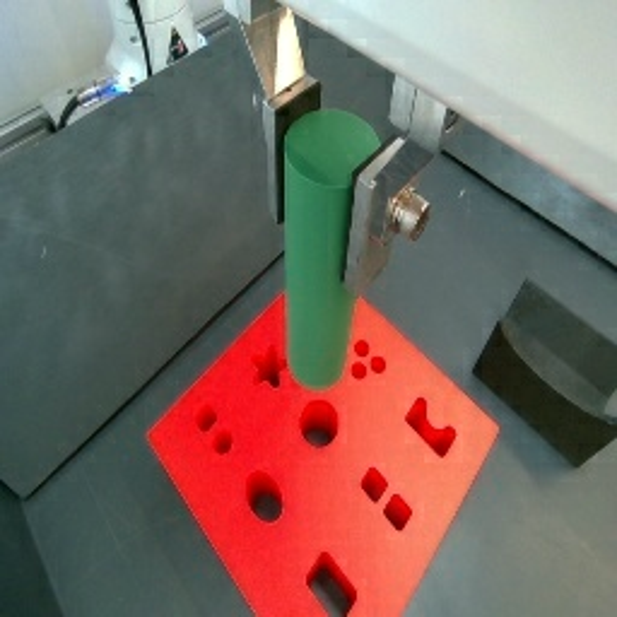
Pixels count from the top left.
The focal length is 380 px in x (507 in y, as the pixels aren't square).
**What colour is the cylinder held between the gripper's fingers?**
Green

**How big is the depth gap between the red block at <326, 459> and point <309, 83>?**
19.7 cm

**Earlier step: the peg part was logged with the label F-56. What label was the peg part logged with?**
F-56

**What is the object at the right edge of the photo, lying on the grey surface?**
It is a dark block with a curved, scooped-out side.

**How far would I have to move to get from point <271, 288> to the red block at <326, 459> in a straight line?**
20.2 cm

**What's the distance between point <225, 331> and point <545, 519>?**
36.1 cm

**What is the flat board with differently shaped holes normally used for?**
It is used for fitting pegs or shaped pieces into their matching holes.

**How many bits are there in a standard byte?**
Eight bits

